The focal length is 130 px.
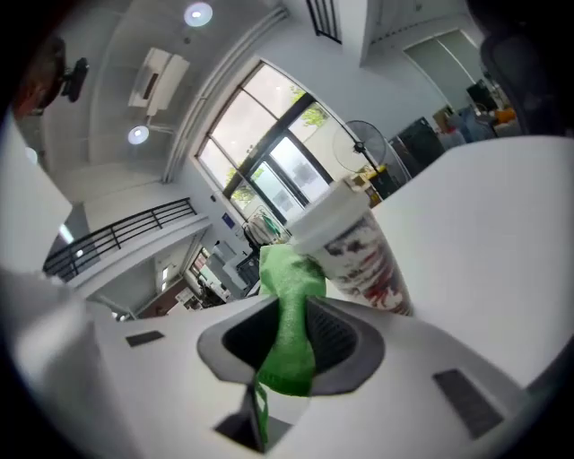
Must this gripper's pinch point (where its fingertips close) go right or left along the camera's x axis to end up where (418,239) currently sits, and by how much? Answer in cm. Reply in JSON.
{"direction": "right", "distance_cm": 27.6}

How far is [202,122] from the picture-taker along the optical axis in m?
2.81

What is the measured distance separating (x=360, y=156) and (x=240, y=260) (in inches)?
162.09

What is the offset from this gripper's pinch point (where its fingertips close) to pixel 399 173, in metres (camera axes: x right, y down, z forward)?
(1.981, -1.071, 1.898)

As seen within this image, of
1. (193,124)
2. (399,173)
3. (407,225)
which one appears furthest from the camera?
(193,124)

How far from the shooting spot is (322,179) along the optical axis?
2920 millimetres

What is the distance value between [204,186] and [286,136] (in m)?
2.76

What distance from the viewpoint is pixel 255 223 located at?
325.8 centimetres

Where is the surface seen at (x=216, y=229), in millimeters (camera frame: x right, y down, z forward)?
(-2432, 11, 4024)

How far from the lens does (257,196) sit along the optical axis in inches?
138.22

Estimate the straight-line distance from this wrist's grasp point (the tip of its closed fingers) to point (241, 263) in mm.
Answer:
3964

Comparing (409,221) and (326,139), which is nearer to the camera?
(409,221)

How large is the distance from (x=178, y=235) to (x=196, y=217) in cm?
81.9

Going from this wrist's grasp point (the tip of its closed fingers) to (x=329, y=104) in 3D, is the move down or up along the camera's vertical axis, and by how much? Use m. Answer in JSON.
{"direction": "up", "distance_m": 2.465}

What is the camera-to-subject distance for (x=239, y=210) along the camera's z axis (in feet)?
12.67

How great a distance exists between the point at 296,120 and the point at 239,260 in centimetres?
407.0

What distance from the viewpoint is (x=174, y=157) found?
10.257ft

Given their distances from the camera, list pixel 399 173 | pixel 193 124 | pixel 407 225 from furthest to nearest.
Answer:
pixel 193 124, pixel 399 173, pixel 407 225

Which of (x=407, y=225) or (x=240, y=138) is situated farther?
(x=240, y=138)

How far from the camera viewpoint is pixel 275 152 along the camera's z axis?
9.770 ft

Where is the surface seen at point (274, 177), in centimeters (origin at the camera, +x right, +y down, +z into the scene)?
(-42.9, -126.2, 322.5)

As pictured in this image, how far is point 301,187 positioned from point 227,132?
2.63 meters

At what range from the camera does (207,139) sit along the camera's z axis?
3.29 meters

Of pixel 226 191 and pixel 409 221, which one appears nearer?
pixel 409 221

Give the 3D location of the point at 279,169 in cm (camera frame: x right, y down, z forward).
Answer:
(-31.0, -142.6, 311.3)

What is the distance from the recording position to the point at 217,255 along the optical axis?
405.4cm

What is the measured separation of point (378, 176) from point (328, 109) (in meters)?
1.66
